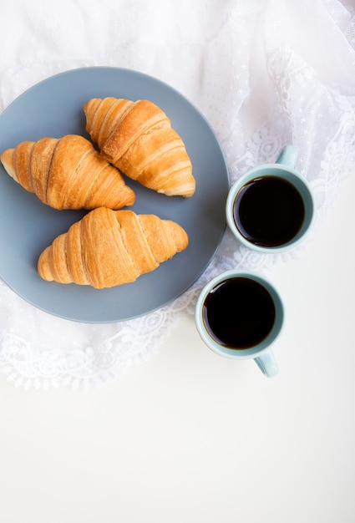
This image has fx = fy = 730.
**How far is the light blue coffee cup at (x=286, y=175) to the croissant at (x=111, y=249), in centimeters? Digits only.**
17.1

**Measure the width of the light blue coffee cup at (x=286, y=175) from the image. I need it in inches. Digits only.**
3.0

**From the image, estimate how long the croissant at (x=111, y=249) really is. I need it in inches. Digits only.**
5.3

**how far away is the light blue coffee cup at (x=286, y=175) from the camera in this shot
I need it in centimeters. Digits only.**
66.1

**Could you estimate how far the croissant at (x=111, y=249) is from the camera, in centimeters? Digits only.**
64.1

